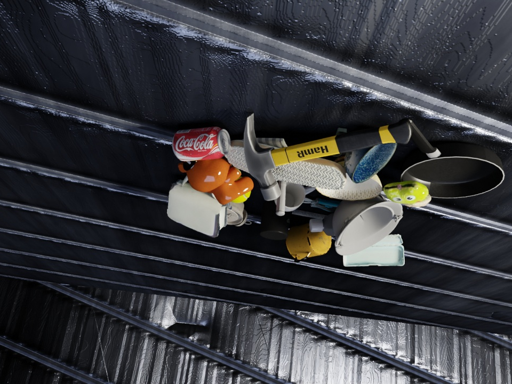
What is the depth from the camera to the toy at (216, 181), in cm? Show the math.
Opposite edges: (184, 162), (244, 195)
True size across the line of sight ≈ 15.2 cm
Apparent size = √((244 − 184)² + (195 − 162)²) = 68 px
Focal length ≈ 490 px
Depth = focal length × true size ÷ apparent size = 490 × 15.2 ÷ 68 = 109.5 cm
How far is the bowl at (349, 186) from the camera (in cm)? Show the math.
Opposite edges: (316, 187), (382, 189)
True size across the line of sight ≈ 14.3 cm
Apparent size = √((382 − 316)² + (189 − 187)²) = 66 px
Depth = focal length × true size ÷ apparent size = 490 × 14.3 ÷ 66 = 106.2 cm
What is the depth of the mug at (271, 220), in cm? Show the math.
Opposite edges: (273, 201), (273, 240)
True size across the line of sight ≈ 10.8 cm
Apparent size = 240 − 201 = 39 px
Depth = focal length × true size ÷ apparent size = 490 × 10.8 ÷ 39 = 135.7 cm
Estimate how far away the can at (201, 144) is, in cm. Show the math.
Opposite edges: (172, 147), (230, 141)
True size across the line of sight ≈ 11.8 cm
Apparent size = √((230 − 172)² + (147 − 141)²) = 58 px
Depth = focal length × true size ÷ apparent size = 490 × 11.8 ÷ 58 = 99.7 cm
